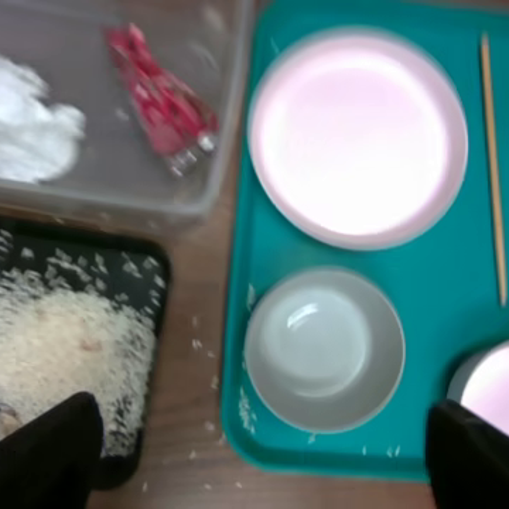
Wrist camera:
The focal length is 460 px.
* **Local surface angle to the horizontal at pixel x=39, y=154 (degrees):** 7°
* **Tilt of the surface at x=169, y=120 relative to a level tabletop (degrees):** 21°
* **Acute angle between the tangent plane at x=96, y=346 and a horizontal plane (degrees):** 3°
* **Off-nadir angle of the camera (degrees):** 6°
